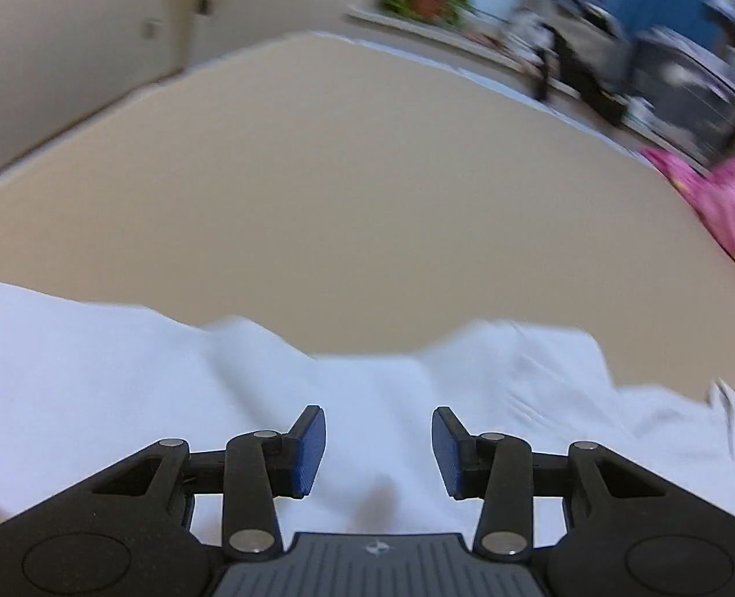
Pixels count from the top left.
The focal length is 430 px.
**From where the camera stands, is the spot at pixel (317, 12) or the white garment at (105, 366) closer? Answer skip if you can't see it.**
white garment at (105, 366)

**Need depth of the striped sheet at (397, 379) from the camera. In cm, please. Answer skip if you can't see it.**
skip

